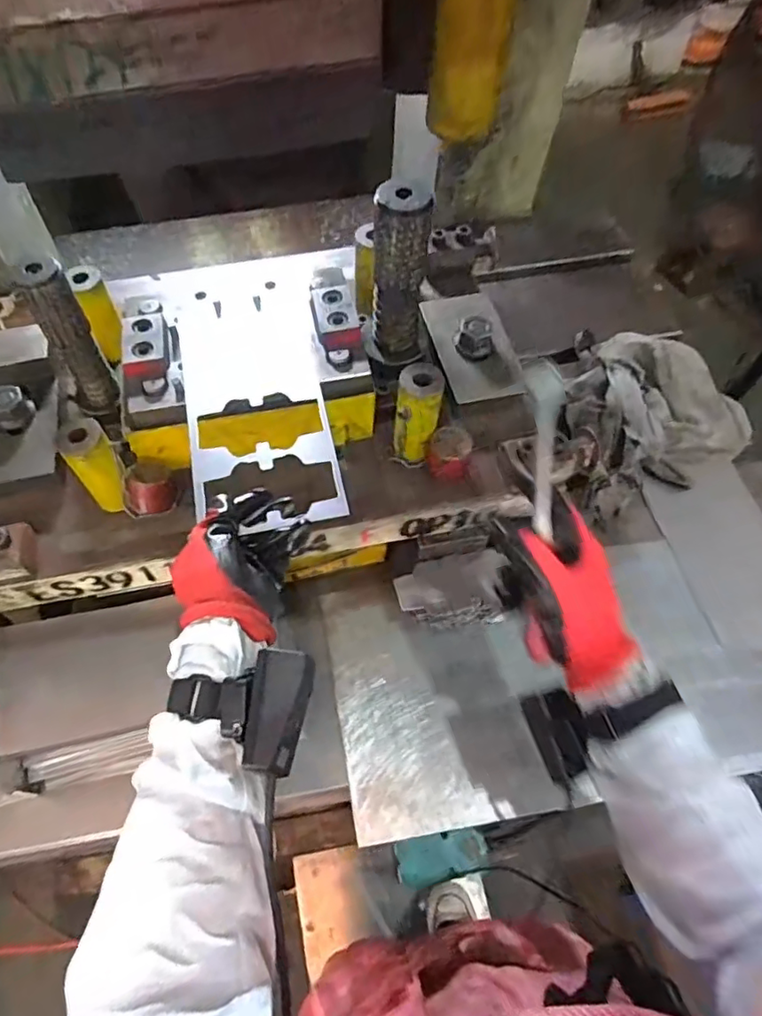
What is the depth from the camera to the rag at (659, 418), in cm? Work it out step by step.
Edges: (564, 420), (749, 420)
Actual size across the line of sight ~ 23.1 cm
Size in pixels = 749 - 564 = 185 px
Focal length ~ 580 px
Depth = focal length * actual size / size in pixels = 580 * 23.1 / 185 = 72.4 cm
